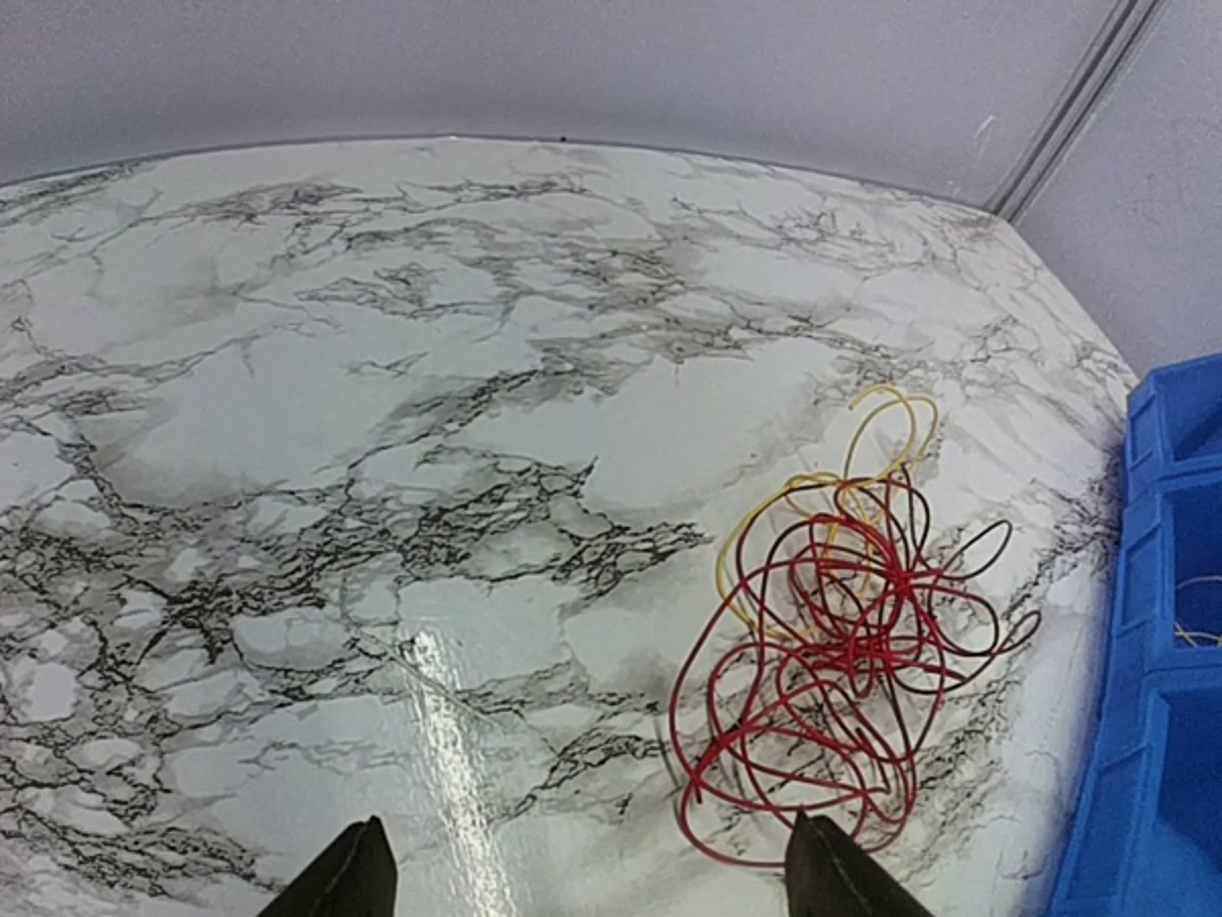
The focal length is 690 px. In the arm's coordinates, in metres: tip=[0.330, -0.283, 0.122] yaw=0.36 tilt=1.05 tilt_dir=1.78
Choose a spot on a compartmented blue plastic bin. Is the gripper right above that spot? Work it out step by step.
Compartmented blue plastic bin: at (1129, 842)
Where the gripper would land: (496, 888)
Gap right in the picture ≈ 0.225 m
Gap up in the picture ≈ -0.013 m, after correcting for the viewing angle (in raw pixels, the point is above the landing spot)
Picture right, in the arm's axes = (cos(yaw), sin(yaw)) = (cos(0.36), sin(0.36)) = (0.936, 0.352)
Picture up, in the arm's axes = (-sin(yaw), cos(yaw)) = (-0.352, 0.936)
Move = gap right × picture right + gap up × picture up = 0.225 × (0.936, 0.352) + (-0.013) × (-0.352, 0.936) = (0.215, 0.067) m
New position = tip + move = (0.330, -0.283) + (0.215, 0.067) = (0.545, -0.216) m
Distance to move = √(0.215² + 0.067²) = 0.225 m
Lined up (within 0.02 m)? 0.225 ≥ 0.02, so no
